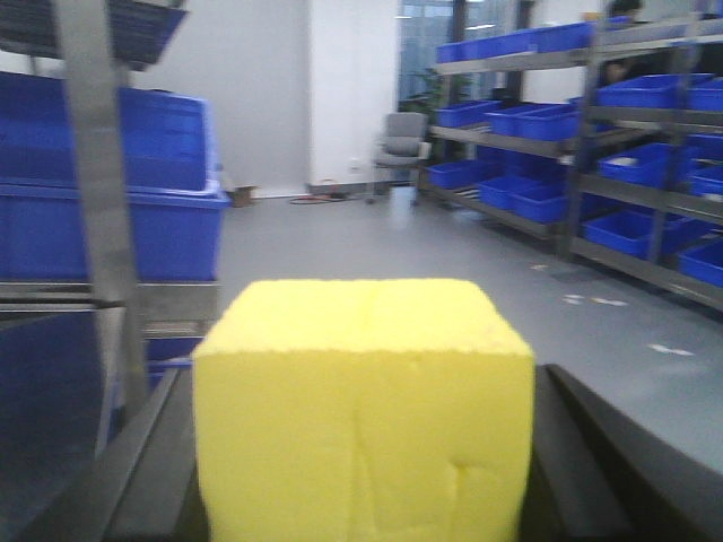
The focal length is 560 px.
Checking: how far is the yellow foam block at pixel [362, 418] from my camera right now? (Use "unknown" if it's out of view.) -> 7.7 centimeters.
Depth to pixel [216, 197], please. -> 94.0 centimeters or so.
